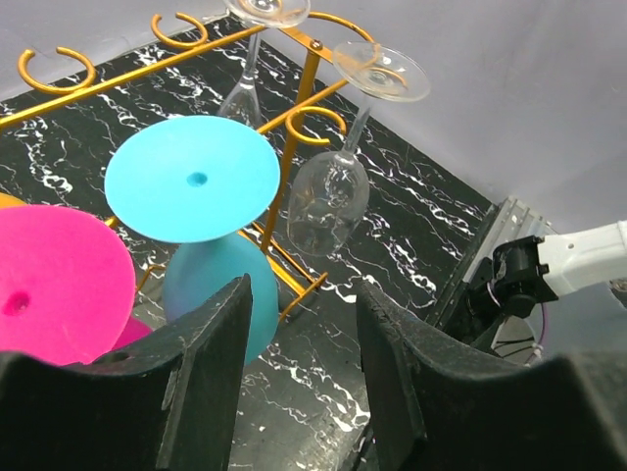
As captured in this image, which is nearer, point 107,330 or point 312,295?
point 107,330

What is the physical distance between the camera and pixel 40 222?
141mm

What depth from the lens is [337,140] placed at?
727 millimetres

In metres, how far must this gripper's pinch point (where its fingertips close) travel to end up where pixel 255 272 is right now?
0.098

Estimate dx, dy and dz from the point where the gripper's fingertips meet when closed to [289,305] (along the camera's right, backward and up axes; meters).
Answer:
(-0.019, -0.323, -0.064)

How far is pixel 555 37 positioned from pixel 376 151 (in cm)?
32.3

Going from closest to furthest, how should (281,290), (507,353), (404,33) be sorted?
1. (281,290)
2. (507,353)
3. (404,33)

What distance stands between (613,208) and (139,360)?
82.8 centimetres

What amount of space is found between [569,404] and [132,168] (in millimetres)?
170

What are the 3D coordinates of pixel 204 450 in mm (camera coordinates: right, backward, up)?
(-23, -86, -48)

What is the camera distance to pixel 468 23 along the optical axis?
62.2cm

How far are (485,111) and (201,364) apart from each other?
29.28 inches

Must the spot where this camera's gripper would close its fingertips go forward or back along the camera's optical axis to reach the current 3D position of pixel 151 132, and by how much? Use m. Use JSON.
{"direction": "forward", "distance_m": 0.030}

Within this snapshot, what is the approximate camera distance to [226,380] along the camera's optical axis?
0.109 meters

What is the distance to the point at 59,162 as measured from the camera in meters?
0.546

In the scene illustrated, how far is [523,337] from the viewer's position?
0.597 meters

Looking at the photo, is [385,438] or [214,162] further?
[214,162]

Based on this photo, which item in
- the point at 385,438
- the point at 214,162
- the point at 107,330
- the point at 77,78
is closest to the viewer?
the point at 385,438

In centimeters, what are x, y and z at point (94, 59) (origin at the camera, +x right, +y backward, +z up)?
(-37.2, -66.8, 31.4)

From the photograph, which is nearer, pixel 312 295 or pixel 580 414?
pixel 580 414

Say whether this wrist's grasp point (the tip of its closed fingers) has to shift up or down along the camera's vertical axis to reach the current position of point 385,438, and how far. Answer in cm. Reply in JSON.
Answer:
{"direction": "down", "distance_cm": 3.0}

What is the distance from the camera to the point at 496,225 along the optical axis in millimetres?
717

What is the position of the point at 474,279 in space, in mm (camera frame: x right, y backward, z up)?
(270, -615, -66)

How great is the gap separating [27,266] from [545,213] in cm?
83.7

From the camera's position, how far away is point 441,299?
0.595 metres

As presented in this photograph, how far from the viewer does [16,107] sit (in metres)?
0.577

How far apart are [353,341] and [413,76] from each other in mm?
360
